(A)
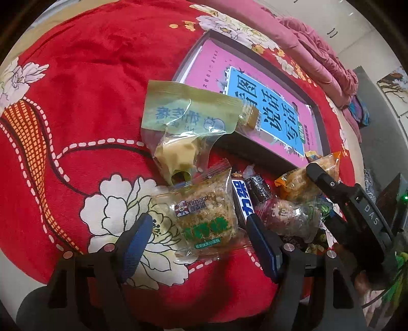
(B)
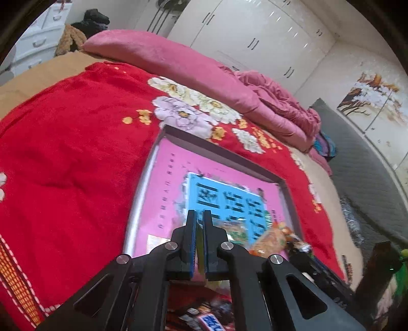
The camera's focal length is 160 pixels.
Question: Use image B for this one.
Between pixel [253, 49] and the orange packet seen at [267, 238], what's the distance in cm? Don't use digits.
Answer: two hundred sixty-nine centimetres

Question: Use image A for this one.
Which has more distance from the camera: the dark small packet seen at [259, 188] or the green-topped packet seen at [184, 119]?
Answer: the dark small packet

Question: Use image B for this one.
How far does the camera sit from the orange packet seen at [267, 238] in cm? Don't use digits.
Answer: twenty-one centimetres

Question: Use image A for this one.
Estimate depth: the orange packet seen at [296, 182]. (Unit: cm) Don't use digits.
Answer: sixteen centimetres

